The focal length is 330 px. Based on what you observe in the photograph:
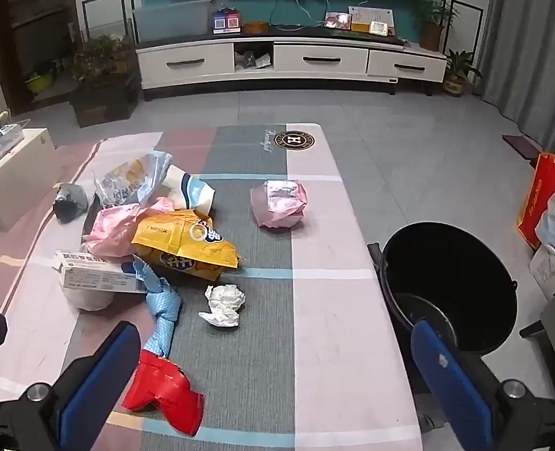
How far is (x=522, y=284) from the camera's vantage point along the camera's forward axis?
2.876 ft

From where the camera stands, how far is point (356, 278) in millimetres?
406

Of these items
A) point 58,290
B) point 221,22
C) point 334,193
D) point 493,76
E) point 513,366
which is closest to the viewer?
point 58,290

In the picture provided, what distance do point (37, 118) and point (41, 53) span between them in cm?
120.7

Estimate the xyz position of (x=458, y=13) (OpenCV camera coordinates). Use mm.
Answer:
(1383, -1633, 1800)

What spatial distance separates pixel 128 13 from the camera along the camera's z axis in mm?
1681

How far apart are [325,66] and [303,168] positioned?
5.165ft

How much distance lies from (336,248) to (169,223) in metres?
0.226

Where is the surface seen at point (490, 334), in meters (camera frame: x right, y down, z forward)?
(0.309, 0.157, 0.376)

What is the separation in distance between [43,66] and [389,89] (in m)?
3.323

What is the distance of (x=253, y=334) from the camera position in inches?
13.73

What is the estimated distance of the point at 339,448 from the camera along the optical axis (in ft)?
0.836

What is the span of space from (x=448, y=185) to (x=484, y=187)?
208 mm

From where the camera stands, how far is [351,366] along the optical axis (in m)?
0.319

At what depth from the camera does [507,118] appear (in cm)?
196.1

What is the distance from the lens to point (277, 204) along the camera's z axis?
17.22 inches

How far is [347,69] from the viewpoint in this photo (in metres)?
1.873

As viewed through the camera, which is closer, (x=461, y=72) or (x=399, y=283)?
(x=399, y=283)

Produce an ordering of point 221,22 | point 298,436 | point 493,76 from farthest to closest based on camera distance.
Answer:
point 493,76, point 221,22, point 298,436

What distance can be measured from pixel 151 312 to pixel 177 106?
1769 mm

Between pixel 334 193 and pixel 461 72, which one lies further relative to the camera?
pixel 461 72

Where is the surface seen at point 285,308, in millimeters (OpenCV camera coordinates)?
(10, 98, 375)

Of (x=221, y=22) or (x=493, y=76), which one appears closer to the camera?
(x=221, y=22)
